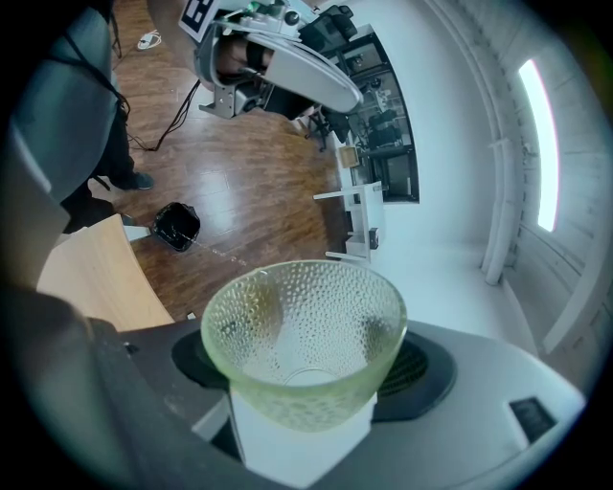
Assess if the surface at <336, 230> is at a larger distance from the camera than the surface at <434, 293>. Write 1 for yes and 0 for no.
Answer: 1
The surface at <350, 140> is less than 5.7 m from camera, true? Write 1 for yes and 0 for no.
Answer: 1
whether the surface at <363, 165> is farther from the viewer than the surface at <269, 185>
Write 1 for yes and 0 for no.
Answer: 1
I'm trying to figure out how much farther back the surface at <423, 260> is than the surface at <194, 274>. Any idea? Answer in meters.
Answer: 0.83
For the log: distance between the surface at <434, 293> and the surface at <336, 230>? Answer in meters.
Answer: 1.69
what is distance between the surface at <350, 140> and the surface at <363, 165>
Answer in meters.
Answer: 0.56
